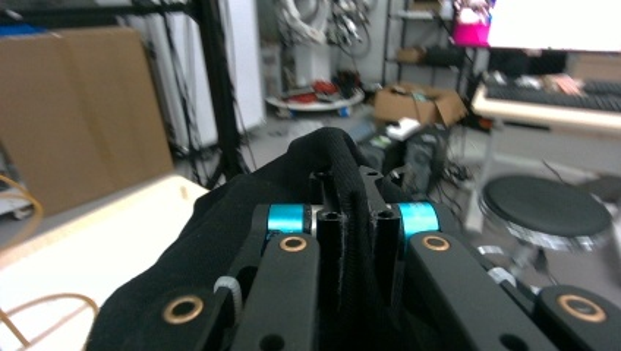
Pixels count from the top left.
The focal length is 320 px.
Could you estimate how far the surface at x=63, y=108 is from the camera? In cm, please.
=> Approximately 164.3 centimetres.
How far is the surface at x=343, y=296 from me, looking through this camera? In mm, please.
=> Approximately 84 millimetres.
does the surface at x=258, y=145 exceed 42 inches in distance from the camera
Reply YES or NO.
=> YES.
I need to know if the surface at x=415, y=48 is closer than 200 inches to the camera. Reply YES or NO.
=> YES.
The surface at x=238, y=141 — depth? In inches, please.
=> Approximately 62.2 inches.
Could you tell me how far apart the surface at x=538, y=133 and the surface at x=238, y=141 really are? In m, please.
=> Approximately 1.456 metres.
